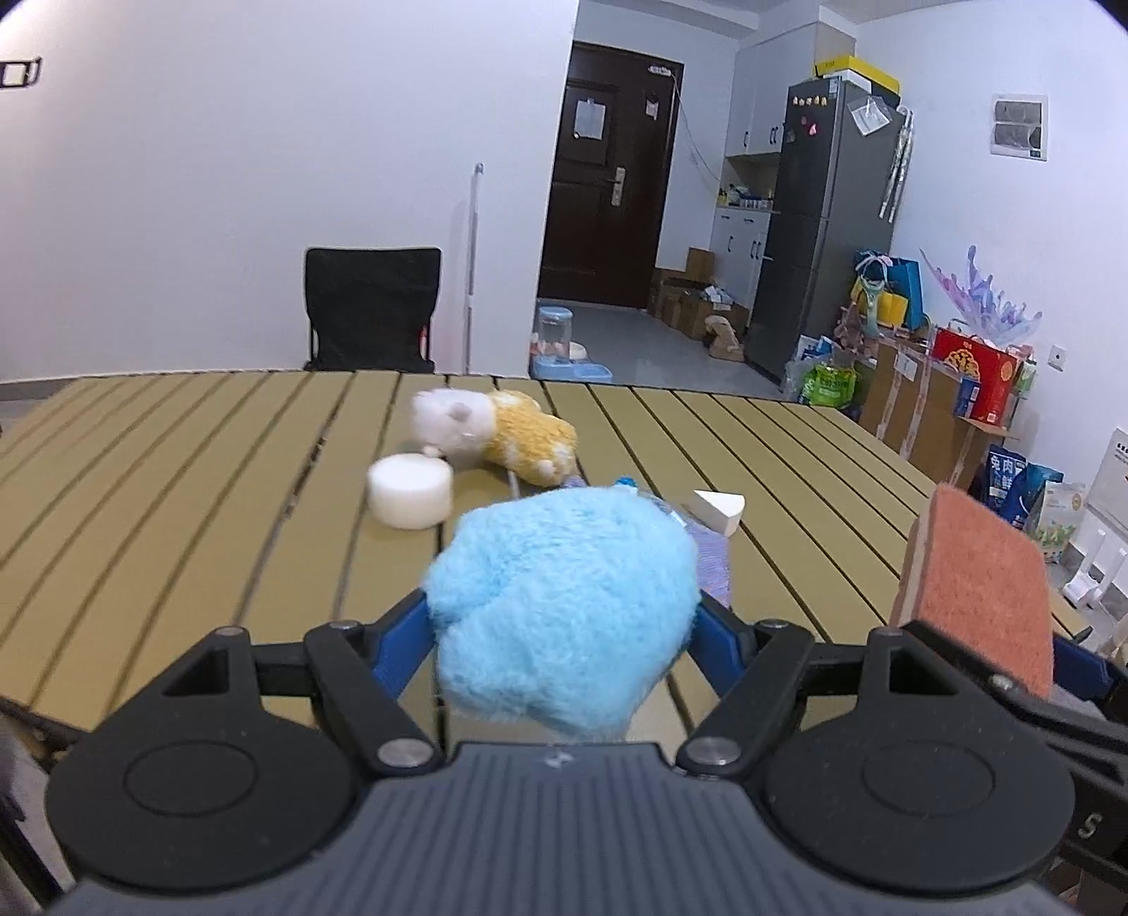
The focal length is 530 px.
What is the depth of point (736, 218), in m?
3.584
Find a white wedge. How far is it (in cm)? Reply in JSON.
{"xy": [719, 509], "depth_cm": 39.7}
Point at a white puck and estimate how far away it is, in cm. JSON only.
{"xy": [410, 491], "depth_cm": 35.0}
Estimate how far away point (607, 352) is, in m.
2.944
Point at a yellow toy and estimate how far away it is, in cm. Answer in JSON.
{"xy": [494, 435], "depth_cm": 41.7}
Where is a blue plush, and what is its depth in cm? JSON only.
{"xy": [560, 605], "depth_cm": 11.8}
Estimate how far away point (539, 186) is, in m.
1.600
